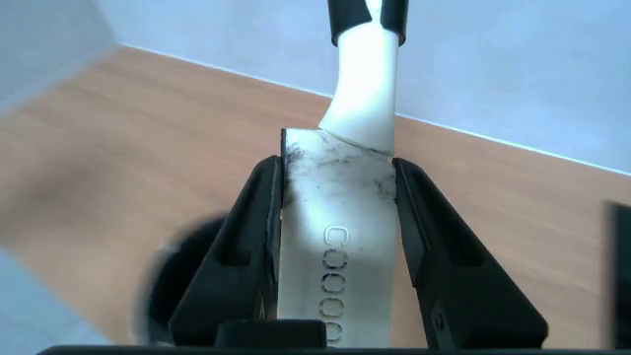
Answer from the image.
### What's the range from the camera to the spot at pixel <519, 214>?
52.8cm

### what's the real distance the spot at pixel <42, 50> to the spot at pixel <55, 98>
12.8cm

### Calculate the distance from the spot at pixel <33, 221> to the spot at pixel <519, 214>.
88.8cm

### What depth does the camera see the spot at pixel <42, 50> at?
86.1cm

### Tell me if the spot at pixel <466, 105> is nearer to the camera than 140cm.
Yes

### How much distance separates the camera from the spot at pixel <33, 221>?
61.9cm

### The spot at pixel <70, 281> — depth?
51.7cm

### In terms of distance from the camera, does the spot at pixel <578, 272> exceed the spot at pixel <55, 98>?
No

